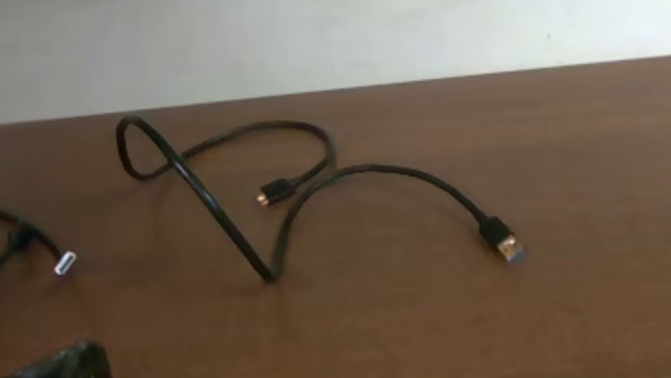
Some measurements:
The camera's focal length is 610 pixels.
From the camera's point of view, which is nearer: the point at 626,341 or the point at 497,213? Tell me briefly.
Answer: the point at 626,341
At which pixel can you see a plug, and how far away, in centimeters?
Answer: 504,241, 37 centimetres
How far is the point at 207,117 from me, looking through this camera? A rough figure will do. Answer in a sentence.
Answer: I'd say 62 centimetres.
